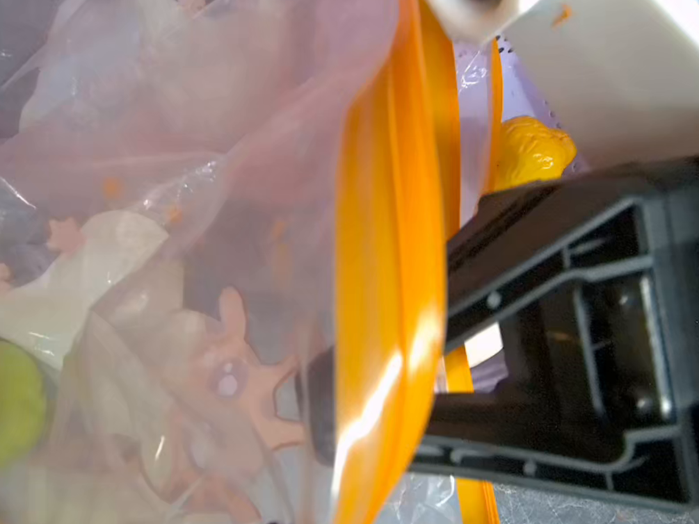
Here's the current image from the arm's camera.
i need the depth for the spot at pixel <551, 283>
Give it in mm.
approx. 102 mm

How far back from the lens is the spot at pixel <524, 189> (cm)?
approx. 12.4 cm

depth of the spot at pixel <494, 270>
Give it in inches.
approx. 4.1 in

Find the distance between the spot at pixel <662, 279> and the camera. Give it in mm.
approx. 98 mm

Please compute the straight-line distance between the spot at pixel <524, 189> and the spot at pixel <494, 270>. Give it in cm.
approx. 3.0 cm

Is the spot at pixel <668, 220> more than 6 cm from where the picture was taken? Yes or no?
yes

